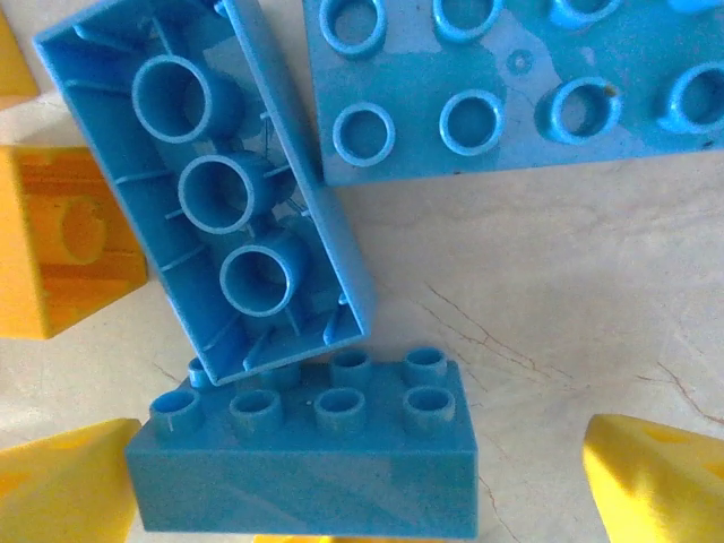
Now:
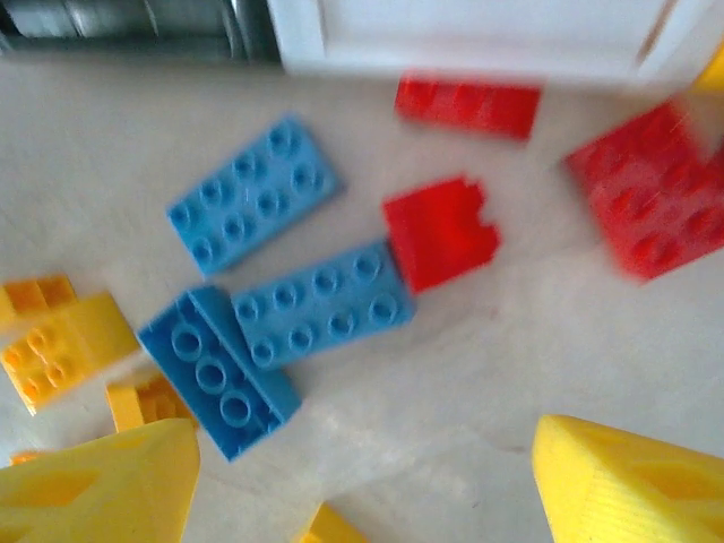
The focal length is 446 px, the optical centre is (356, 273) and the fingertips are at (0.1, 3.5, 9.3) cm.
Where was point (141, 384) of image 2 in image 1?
[32, 150]
